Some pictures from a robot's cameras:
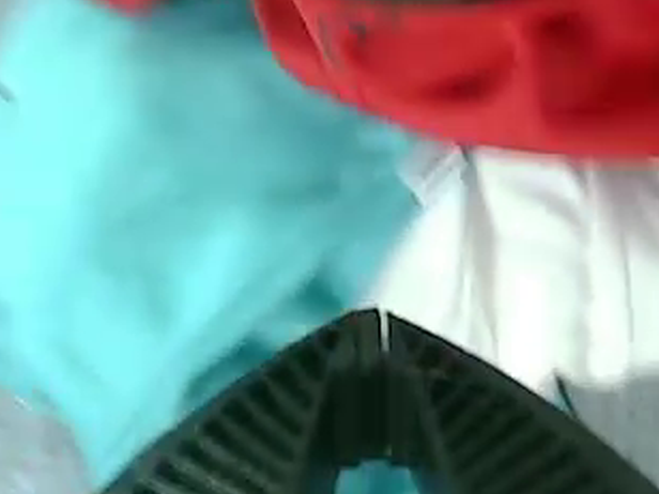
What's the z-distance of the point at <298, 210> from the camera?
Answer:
approx. 21.7 cm
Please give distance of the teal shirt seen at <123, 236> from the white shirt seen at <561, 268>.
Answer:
approx. 10.1 cm
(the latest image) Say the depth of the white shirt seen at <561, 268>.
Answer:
approx. 22.7 cm
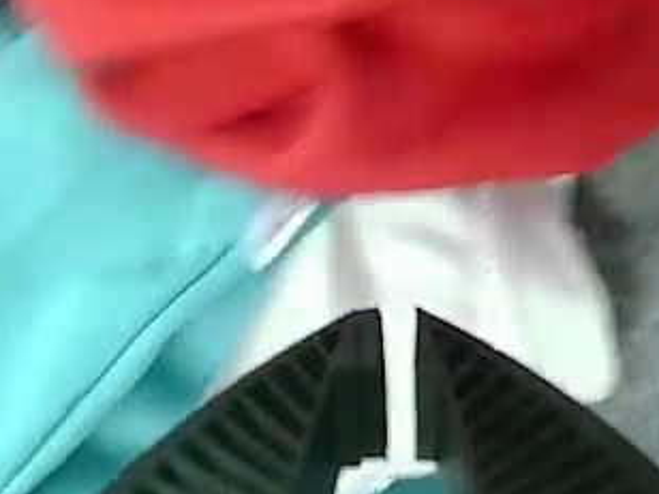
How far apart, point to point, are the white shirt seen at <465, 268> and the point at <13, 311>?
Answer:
approx. 8.9 cm
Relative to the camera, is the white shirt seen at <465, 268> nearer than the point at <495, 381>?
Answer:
no
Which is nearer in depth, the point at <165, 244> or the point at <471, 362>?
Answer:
the point at <471, 362>
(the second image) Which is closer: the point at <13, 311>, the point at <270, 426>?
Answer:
the point at <270, 426>
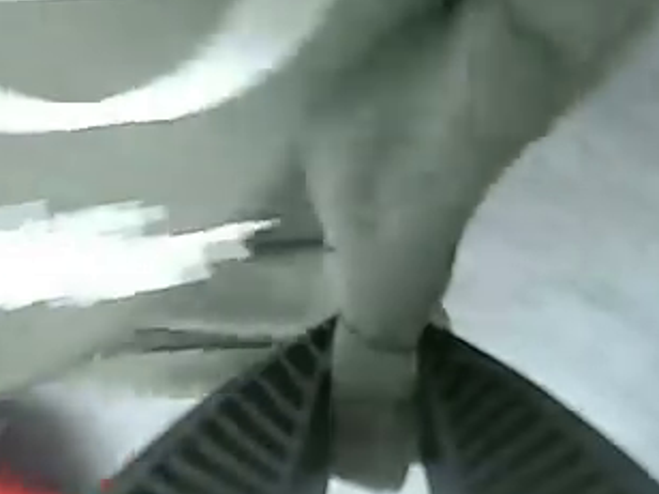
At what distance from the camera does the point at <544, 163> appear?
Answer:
approx. 20.5 cm
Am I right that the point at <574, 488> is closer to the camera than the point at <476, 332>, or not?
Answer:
yes
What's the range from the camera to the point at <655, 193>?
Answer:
approx. 20.3 cm
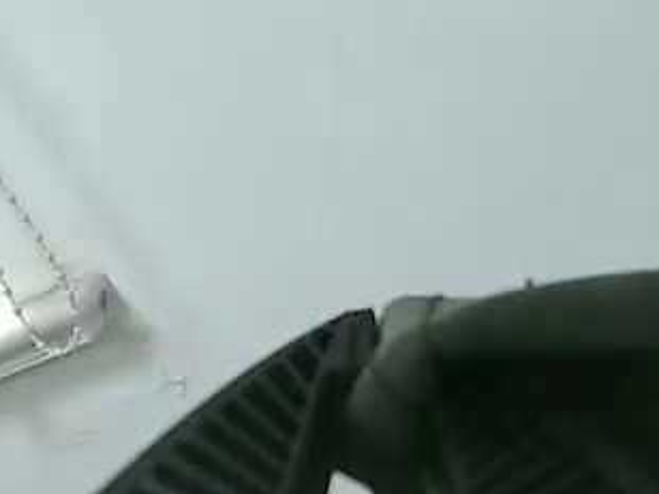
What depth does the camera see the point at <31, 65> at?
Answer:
approx. 54.2 cm
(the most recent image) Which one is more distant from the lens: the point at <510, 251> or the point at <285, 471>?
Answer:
the point at <510, 251>
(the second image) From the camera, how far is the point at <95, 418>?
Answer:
approx. 18.8 cm
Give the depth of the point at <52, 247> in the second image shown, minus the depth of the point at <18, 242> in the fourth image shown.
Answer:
-38.3 cm
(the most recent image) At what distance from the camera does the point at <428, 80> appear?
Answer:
approx. 51.1 cm
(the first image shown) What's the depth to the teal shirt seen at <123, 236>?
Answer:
approx. 22.3 cm
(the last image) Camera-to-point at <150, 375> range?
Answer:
approx. 63.1 cm
